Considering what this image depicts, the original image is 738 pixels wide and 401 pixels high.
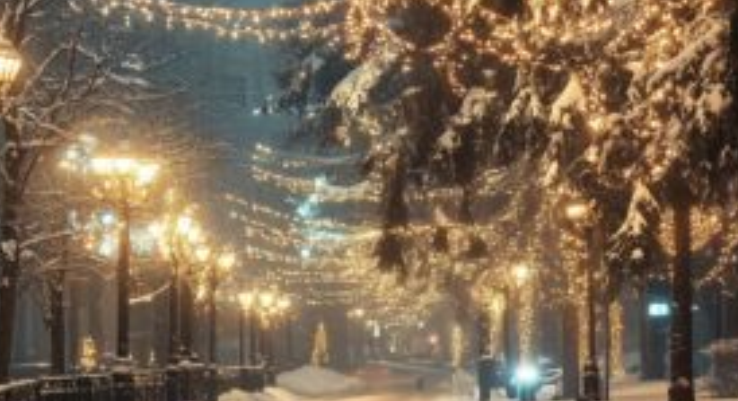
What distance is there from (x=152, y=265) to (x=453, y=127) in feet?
146

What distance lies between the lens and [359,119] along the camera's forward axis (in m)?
43.3

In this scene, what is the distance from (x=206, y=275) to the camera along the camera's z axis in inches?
3003

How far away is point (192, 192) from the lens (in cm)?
6900

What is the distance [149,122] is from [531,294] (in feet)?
67.4

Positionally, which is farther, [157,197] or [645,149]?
[157,197]

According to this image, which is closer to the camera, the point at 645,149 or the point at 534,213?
the point at 645,149

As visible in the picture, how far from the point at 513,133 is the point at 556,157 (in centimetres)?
77

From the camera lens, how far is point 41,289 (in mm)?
62352

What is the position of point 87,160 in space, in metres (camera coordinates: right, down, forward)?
(-6.98, -1.00, 50.00)

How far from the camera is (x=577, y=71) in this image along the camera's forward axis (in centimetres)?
3023

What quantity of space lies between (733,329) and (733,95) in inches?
1970

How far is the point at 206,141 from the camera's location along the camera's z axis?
58581 mm

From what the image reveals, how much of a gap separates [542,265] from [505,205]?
111 inches

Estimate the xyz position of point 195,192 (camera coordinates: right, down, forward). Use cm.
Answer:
(-622, -29, 7219)

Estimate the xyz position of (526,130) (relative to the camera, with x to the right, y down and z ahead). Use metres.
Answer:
(2.41, -1.07, 30.87)

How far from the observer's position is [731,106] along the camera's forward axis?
2214 cm

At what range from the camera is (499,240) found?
59.0 meters

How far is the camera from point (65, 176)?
56.4 m

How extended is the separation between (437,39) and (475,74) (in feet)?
5.51
